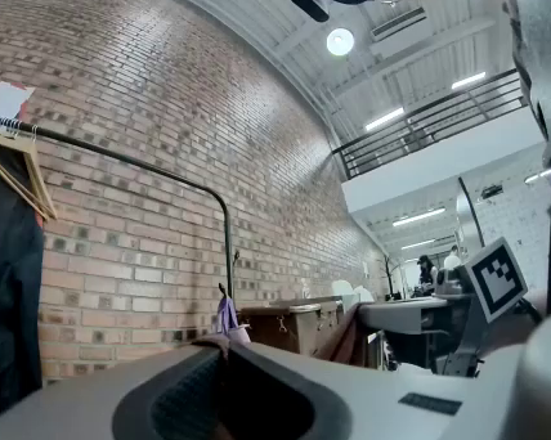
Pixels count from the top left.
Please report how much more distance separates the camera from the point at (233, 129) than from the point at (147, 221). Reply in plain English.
From the viewpoint, the point at (233, 129) is farther than the point at (147, 221) by approximately 0.78 m.
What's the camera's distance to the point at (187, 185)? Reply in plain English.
The distance from the camera to the point at (187, 185) comes out to 0.93 m.
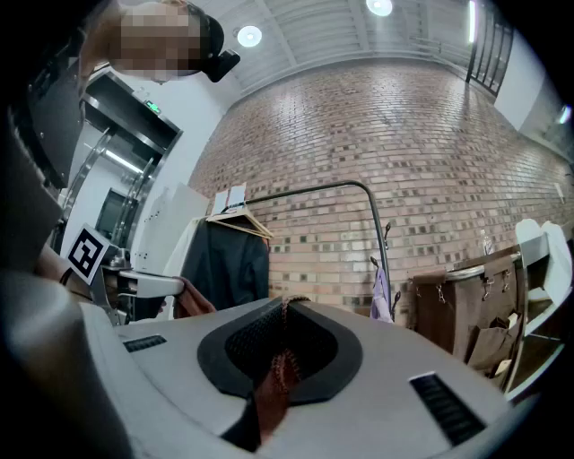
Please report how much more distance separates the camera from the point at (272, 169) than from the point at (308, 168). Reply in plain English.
From the viewpoint, the point at (272, 169) is farther than the point at (308, 168) by approximately 0.16 m.
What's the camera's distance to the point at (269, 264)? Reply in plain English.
The distance from the camera to the point at (269, 264) comes out to 0.90 m.
